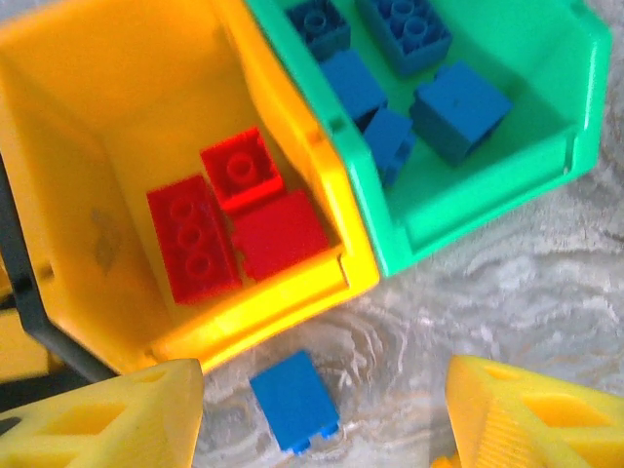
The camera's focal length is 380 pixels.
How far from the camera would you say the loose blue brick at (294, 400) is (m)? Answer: It's about 0.185 metres away.
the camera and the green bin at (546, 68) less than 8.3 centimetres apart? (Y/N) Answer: N
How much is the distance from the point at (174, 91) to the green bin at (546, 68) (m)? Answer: Estimated: 0.207 metres.
